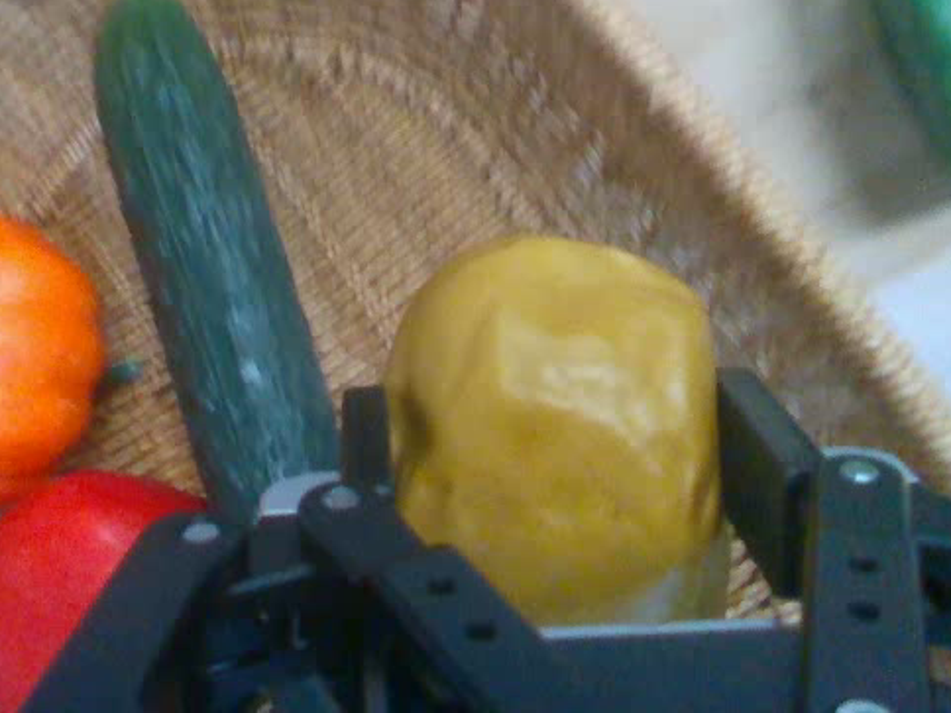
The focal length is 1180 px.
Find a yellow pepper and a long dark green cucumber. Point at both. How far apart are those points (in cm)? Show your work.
Yellow pepper: at (553, 374), depth ~ 15.8 cm
Long dark green cucumber: at (234, 329), depth ~ 29.7 cm
Gap across the image ~ 5.4 cm
Depth gap = 29.7 - 15.8 = 13.9 cm
Distance = sqrt(gap across the image**2 + depth gap**2) = sqrt(5.4**2 + 13.9**2) = 14.9 cm
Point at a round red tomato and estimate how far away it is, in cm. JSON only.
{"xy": [42, 564], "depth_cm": 29.1}
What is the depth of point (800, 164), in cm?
30.0
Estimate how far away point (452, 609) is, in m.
0.103
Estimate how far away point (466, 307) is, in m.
0.169
